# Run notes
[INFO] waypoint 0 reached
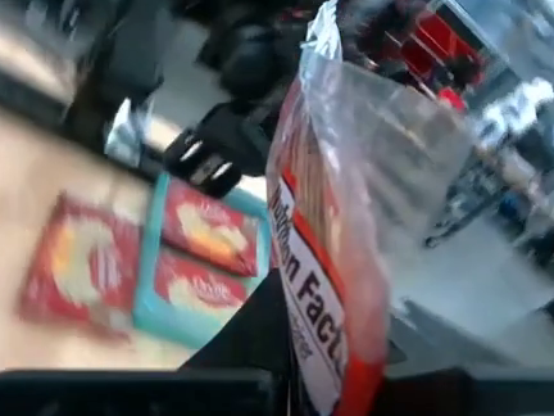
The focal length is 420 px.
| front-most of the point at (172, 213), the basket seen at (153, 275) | the basket seen at (153, 275) |
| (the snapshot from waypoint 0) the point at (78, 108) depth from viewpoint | 52 cm |
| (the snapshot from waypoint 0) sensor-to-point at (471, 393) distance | 4 cm |
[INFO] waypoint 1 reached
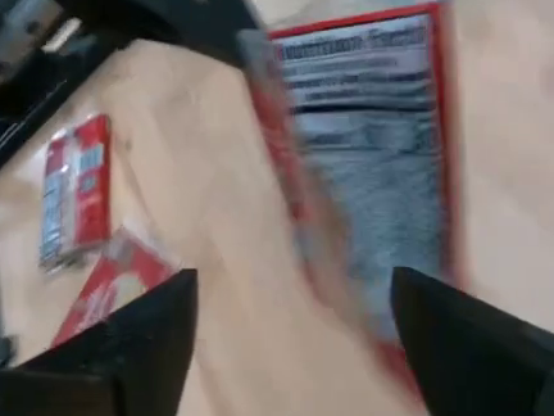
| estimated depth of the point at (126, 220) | 40 cm |
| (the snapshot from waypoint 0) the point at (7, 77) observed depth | 51 cm |
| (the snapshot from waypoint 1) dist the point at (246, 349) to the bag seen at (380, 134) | 22 cm |
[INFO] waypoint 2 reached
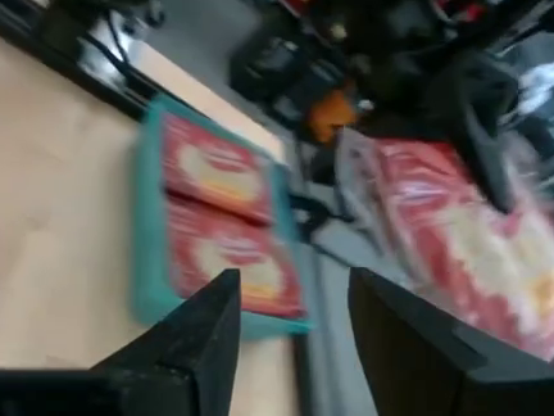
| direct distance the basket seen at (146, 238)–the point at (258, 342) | 17 cm |
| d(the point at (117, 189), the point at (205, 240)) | 12 cm |
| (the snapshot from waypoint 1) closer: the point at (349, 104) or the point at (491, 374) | the point at (491, 374) |
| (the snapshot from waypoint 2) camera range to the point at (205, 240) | 38 cm |
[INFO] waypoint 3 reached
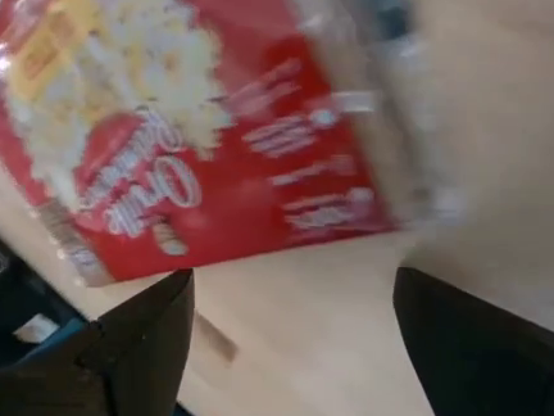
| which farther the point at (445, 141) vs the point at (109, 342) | the point at (445, 141) |
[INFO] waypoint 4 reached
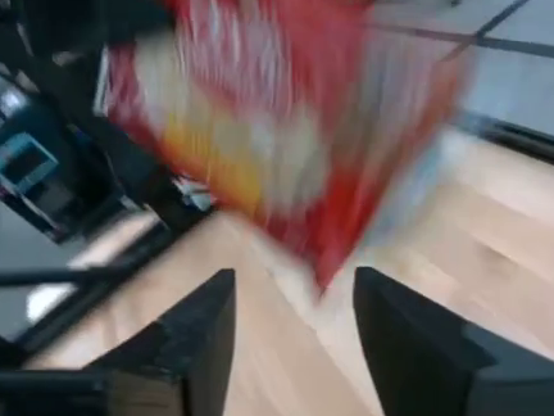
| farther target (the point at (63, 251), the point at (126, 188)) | the point at (63, 251) |
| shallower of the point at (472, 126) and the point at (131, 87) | the point at (131, 87) |
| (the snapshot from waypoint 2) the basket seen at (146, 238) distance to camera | 37 cm |
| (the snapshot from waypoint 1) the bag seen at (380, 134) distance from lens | 13 cm |
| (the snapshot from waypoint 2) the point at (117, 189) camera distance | 42 cm |
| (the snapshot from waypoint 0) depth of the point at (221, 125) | 27 cm |
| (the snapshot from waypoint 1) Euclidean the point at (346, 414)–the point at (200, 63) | 34 cm |
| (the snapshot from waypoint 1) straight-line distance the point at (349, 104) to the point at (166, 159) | 30 cm |
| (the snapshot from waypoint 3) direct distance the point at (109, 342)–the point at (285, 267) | 8 cm |
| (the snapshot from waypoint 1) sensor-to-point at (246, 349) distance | 30 cm |
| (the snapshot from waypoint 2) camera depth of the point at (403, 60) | 24 cm |
